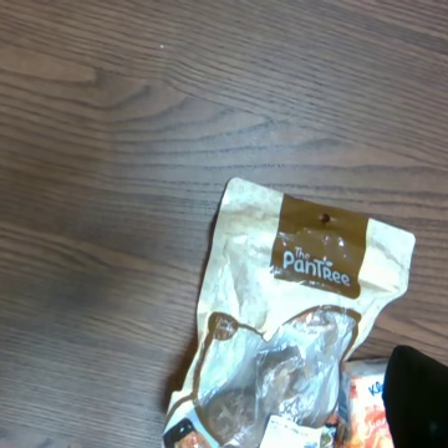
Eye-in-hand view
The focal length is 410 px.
- lateral gap from the gripper to the beige snack pouch near column 295, row 310: 93 mm to the right
- the beige snack pouch near column 295, row 310 axial distance ahead of gripper: 163 mm
